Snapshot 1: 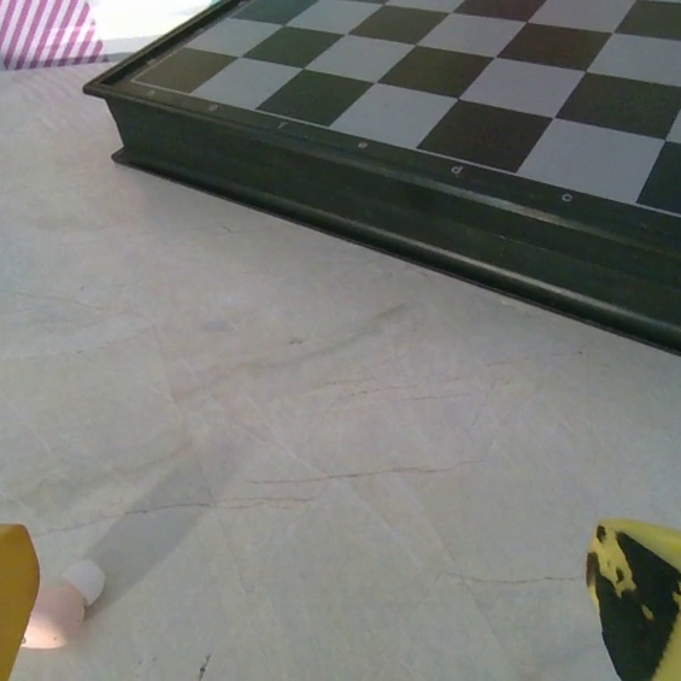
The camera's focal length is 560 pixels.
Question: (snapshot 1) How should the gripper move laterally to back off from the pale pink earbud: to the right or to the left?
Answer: right

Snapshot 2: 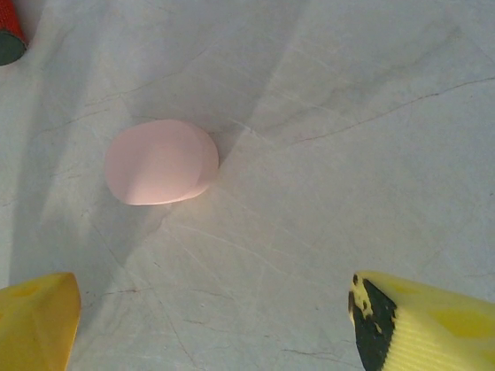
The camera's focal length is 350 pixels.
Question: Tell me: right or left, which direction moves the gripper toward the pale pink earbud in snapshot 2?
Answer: left

